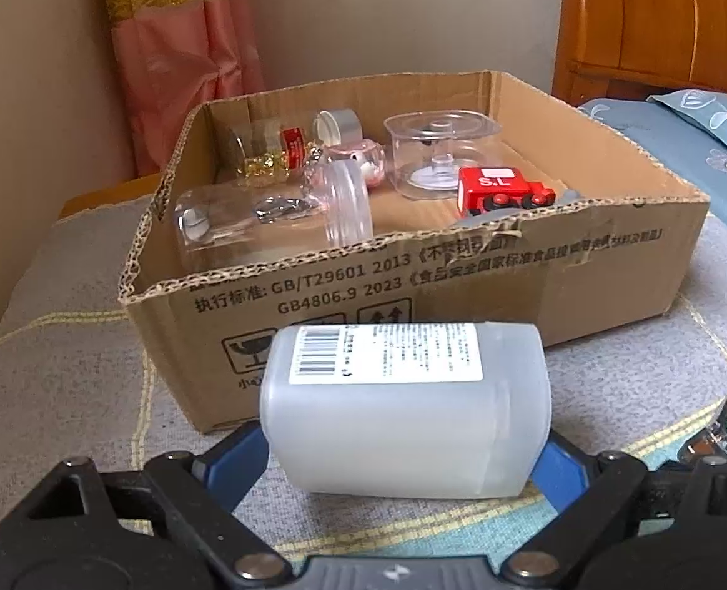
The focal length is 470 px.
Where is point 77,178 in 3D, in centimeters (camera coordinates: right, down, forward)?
(-37.7, -15.6, 51.6)

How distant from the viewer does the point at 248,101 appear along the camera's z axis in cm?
33.1

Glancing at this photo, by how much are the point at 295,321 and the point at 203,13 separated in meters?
0.640

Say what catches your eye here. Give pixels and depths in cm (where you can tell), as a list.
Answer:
- translucent white bottle (403, 417): 11.8 cm
- cardboard box (465, 287): 16.6 cm
- pink curtain (182, 37): 58.0 cm
- red toy train (495, 189): 23.9 cm
- clear lidded container (438, 148)
- wooden headboard (713, 12): 77.0 cm

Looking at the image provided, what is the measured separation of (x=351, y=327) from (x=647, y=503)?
9.2 cm

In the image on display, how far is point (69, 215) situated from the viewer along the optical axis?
0.345 m

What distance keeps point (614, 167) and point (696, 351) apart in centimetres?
11.7

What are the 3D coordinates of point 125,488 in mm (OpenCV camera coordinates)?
(-52, 40, 84)

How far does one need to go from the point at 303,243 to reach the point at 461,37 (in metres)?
0.951

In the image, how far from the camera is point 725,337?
0.209 m

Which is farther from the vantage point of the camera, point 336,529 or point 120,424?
point 120,424

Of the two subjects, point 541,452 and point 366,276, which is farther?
point 366,276

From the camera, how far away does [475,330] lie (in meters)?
0.130

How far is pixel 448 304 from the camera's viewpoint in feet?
0.553

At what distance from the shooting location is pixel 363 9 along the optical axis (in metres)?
0.887

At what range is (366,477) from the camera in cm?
13.4

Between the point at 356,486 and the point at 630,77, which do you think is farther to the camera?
the point at 630,77

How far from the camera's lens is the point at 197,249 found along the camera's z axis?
21.0cm
